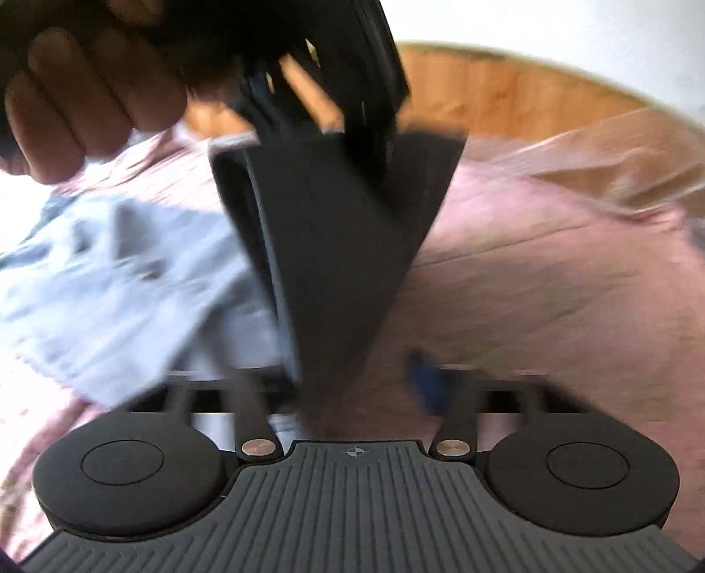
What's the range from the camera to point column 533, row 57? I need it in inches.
Approx. 15.8 in
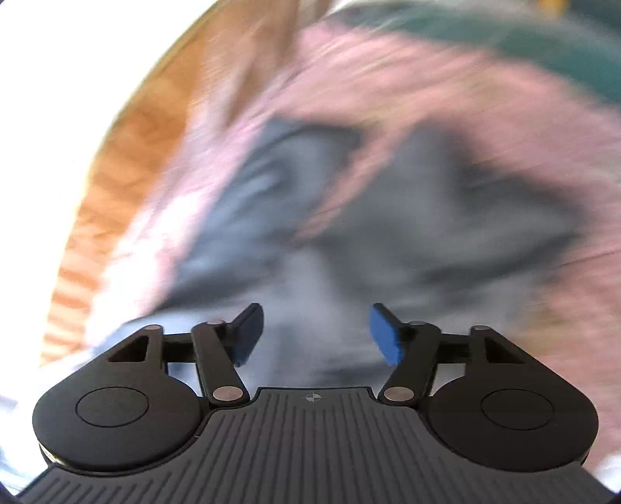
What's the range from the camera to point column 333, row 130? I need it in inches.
Approx. 11.9 in
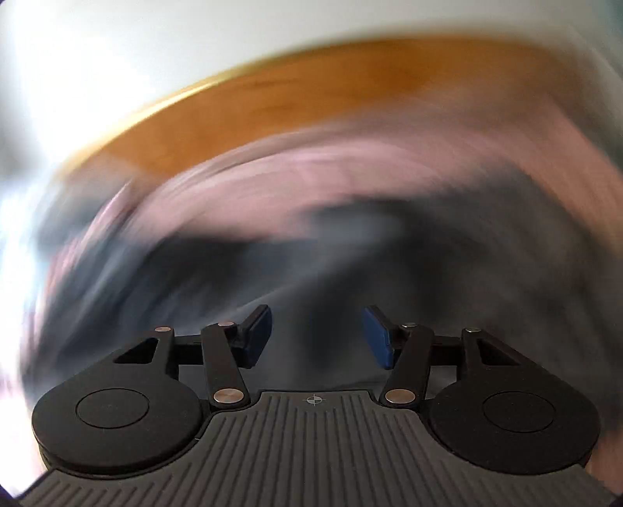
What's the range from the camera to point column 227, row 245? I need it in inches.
Approx. 17.0 in
